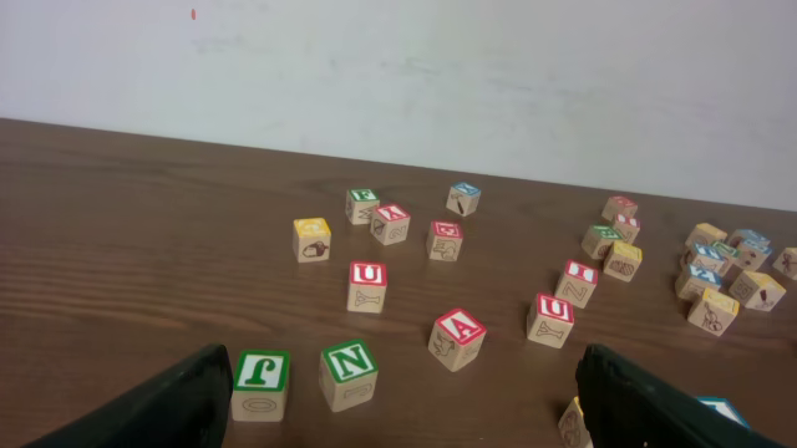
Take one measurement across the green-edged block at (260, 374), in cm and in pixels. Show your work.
Real size ≈ 2.5 cm
Endpoints: (260, 390), (262, 351)
Size in pixels = √((262 − 260)² + (390 − 351)²) = 39 px
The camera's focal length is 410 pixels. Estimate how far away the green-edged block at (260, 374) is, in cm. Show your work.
Distance from the camera = focal length × real size ÷ size in pixels = 410 × 2.5 ÷ 39 = 26.3 cm
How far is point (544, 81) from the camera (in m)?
0.58
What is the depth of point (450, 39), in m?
0.54
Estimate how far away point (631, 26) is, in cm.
55.0
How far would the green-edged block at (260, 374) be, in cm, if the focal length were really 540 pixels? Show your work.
Distance from the camera = focal length × real size ÷ size in pixels = 540 × 2.5 ÷ 39 = 34.6 cm
